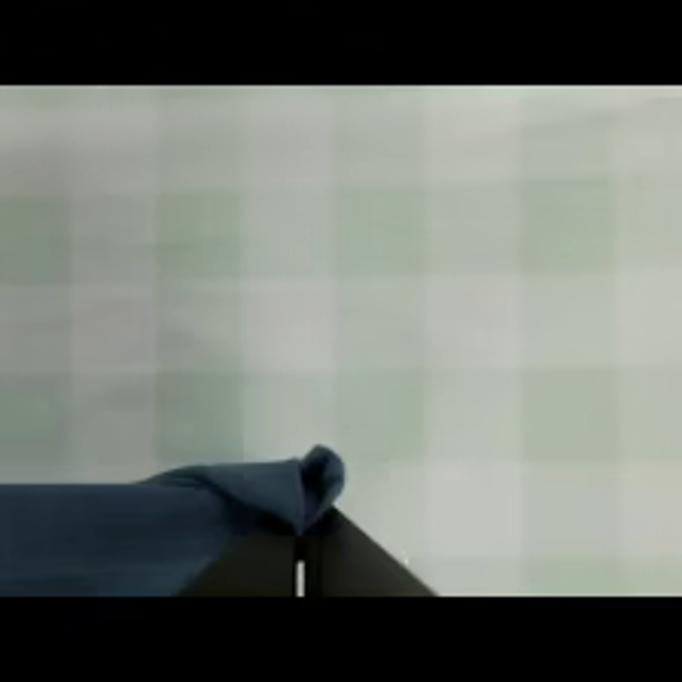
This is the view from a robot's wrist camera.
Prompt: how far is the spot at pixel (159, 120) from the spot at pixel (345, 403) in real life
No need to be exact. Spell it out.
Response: Fifteen centimetres.

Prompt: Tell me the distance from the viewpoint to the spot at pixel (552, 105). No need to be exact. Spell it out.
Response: Thirty-one centimetres.

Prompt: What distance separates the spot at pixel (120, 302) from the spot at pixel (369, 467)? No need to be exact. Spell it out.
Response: Thirteen centimetres.

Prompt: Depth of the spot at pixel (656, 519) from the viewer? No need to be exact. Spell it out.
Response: Thirty centimetres.

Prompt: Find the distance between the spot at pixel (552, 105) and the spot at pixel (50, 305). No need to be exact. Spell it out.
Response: Twenty-four centimetres.

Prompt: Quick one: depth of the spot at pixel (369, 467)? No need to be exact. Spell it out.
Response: Thirty-one centimetres.

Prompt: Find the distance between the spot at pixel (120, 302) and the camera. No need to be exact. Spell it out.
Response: Thirty-two centimetres.

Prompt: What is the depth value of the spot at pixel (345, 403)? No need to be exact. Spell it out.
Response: Thirty-one centimetres.

